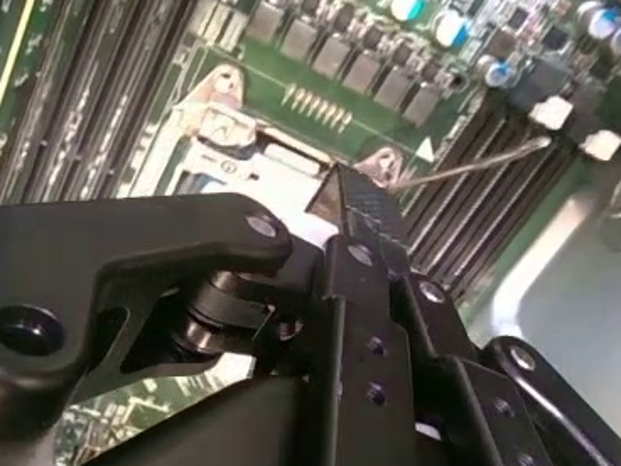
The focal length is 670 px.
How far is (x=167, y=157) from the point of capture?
0.676 ft

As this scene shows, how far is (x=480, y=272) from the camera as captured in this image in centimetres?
23.6

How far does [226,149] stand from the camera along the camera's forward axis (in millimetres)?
204

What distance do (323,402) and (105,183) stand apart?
149mm

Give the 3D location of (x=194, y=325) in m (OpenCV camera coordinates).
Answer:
(-0.018, 0.014, 0.105)

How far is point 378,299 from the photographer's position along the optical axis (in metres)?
0.109

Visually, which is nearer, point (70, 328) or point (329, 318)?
point (70, 328)

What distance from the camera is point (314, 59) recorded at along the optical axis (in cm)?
19.2

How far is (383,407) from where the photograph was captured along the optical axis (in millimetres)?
81

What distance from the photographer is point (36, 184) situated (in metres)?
0.205

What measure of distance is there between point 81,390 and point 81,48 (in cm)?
12.5

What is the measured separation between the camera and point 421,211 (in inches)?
8.72

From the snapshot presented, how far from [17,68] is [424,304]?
116mm

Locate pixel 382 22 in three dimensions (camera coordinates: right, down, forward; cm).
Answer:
(2.0, -6.0, 19.0)

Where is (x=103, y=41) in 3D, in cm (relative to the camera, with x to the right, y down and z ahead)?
(-5.7, -5.3, 18.6)

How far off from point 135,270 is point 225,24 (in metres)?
0.118

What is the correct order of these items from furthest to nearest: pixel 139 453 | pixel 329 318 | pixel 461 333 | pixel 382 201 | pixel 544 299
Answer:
pixel 544 299
pixel 382 201
pixel 461 333
pixel 329 318
pixel 139 453

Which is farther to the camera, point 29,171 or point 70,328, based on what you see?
point 29,171

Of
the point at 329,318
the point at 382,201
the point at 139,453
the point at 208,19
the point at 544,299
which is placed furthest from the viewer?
the point at 544,299

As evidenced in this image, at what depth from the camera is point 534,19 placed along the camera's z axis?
0.630 ft

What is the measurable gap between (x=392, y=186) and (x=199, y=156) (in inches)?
2.40

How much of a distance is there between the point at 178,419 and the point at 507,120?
0.528 ft

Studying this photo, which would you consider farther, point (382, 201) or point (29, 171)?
point (29, 171)
